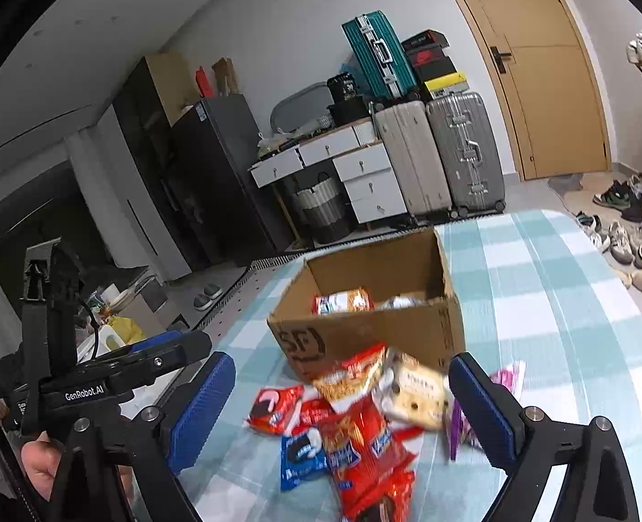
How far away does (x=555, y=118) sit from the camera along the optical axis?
126.7 centimetres

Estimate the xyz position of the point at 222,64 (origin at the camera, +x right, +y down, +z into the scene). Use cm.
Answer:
(-87.2, -168.8, 183.6)

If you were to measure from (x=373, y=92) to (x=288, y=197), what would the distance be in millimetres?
981

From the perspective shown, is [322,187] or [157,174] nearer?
[322,187]

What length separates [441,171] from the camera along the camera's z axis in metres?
1.458

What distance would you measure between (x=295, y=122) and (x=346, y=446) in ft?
7.028

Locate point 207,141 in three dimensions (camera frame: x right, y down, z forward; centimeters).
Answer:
(-83.4, -87.9, 178.2)

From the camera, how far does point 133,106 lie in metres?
1.839

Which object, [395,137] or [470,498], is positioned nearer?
[470,498]

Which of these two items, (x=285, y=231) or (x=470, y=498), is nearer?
(x=470, y=498)

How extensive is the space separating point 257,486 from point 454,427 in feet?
0.698

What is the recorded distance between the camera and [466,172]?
1382mm

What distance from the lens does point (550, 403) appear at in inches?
6.34

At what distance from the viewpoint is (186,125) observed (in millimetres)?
1778

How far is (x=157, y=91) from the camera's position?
66.48 inches

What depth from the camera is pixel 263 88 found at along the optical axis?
1.908m

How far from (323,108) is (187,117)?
1028 mm

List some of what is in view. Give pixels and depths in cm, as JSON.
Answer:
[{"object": "blue cookie pack", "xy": [302, 459], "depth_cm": 20.8}, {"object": "long red pack", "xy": [366, 461], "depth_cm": 15.7}, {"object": "open cardboard box", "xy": [375, 330], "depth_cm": 24.4}, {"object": "beige pack", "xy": [413, 395], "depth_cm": 21.0}]
